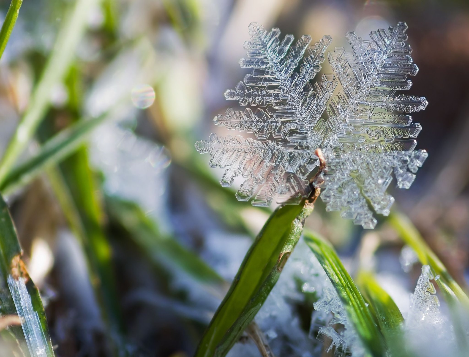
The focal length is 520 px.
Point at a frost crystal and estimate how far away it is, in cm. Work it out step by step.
Location: (321, 122)
Endpoints: (195, 144), (426, 105)
Apparent span = √((426 − 195)² + (144 − 105)²) = 234 px
True span ≈ 1.2 cm
Depth = focal length × true span ÷ apparent span = 520 × 1.2 ÷ 234 = 2.7 cm
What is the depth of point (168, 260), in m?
0.038
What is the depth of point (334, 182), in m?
0.026
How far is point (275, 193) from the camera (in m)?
0.026
